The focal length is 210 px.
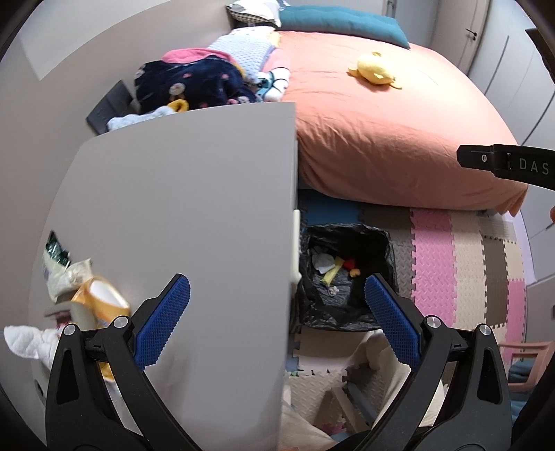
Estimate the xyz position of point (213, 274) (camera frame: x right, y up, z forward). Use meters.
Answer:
(-0.061, -0.049, 0.187)

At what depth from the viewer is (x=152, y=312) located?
7.4cm

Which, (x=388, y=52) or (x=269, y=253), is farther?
(x=388, y=52)

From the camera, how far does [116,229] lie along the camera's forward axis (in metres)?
0.216

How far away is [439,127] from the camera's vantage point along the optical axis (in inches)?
26.19

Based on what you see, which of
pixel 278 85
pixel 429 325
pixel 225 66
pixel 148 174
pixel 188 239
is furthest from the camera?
pixel 278 85

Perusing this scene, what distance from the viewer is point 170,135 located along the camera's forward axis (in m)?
0.278

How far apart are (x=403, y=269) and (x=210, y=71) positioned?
1068 mm

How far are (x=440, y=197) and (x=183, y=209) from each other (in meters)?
1.116

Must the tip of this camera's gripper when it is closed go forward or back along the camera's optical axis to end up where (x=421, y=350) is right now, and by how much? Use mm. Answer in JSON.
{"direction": "back", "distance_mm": 77}

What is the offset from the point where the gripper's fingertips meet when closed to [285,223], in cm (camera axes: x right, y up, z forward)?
(0.7, 3.3, 7.4)

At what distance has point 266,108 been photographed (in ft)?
0.930

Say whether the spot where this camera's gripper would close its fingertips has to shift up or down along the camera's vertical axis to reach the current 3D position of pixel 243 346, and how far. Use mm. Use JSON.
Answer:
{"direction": "down", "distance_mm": 71}

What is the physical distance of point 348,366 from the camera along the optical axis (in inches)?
28.61

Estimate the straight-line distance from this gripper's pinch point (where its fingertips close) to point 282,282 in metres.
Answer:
0.054

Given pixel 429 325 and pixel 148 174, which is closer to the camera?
pixel 429 325

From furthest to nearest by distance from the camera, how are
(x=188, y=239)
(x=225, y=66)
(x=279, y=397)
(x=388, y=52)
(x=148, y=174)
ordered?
(x=388, y=52) → (x=225, y=66) → (x=148, y=174) → (x=188, y=239) → (x=279, y=397)

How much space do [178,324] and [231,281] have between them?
69 millimetres

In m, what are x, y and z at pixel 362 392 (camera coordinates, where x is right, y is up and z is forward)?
(0.366, -0.748, 0.661)

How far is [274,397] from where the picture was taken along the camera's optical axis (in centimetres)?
13.6

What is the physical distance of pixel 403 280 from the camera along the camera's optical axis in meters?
0.853

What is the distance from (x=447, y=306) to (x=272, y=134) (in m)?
1.136

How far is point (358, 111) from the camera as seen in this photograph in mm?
686

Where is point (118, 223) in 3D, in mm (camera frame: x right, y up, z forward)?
(-206, -3, 219)

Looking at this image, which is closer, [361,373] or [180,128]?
[180,128]

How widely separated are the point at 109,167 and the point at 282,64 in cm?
80.6

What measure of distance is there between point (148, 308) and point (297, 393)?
92.4 cm
